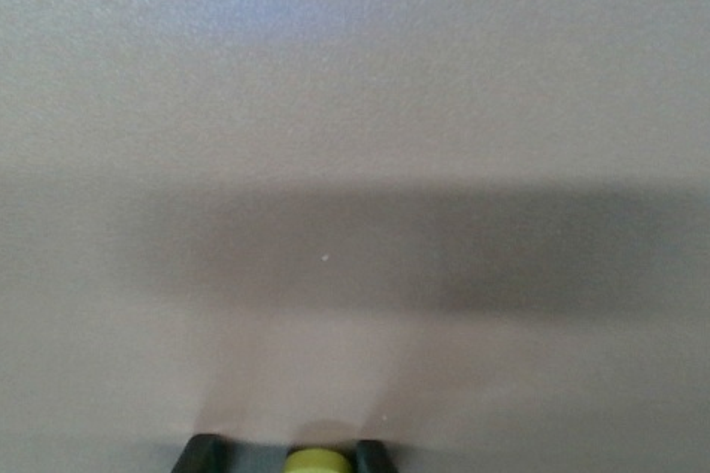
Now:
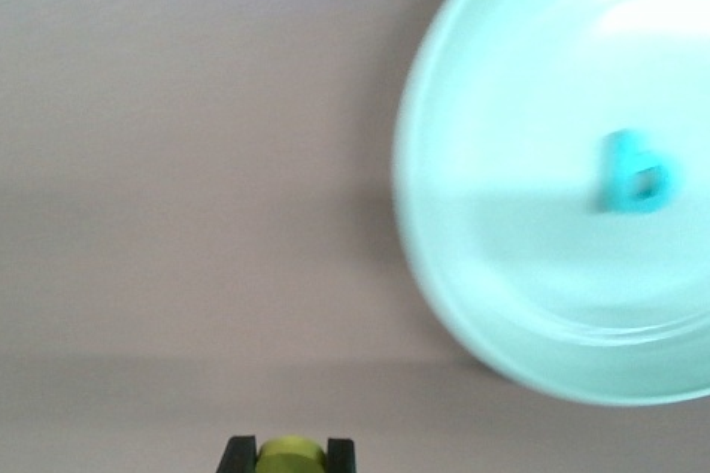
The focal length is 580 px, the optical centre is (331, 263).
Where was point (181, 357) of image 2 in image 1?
[622, 324]
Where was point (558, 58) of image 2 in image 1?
out of view
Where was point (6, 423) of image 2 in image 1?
[267, 439]
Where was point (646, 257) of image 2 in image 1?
out of view
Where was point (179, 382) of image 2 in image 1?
[607, 372]
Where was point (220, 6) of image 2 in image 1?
out of view
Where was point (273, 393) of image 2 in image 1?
out of view
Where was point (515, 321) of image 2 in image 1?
out of view
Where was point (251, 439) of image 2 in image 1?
on the gripper
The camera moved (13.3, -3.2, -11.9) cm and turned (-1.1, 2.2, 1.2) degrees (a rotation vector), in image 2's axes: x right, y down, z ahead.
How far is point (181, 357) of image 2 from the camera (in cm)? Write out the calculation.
Match in image 1: (622, 324)
Lens distortion: small
Without the rotation = (622, 324) rotated by (1.1, -2.2, -1.2) degrees = (595, 306)
Parallax in x = 595 - 181 = 414 px
Pixels from centre = 595 - 331 = 264 px
Depth = (focal length * move right - pixels from centre * move ahead) / parallax = (580 * 13.3 - 264 * (-11.9)) / 414 = (7714 - (-3141.6)) / 414 = 10855.6 / 414 = 26.2 cm
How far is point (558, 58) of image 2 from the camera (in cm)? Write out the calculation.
Match in image 1: out of view, so can't triangulate
Depth by eye: about 21.3 cm
